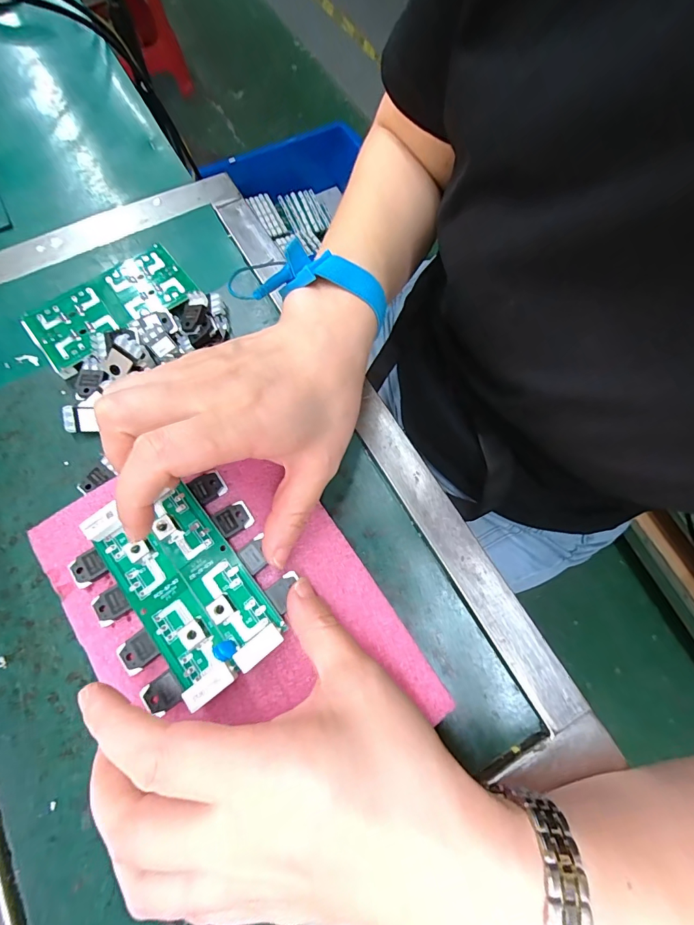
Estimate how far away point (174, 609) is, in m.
0.195
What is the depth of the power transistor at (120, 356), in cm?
24.8
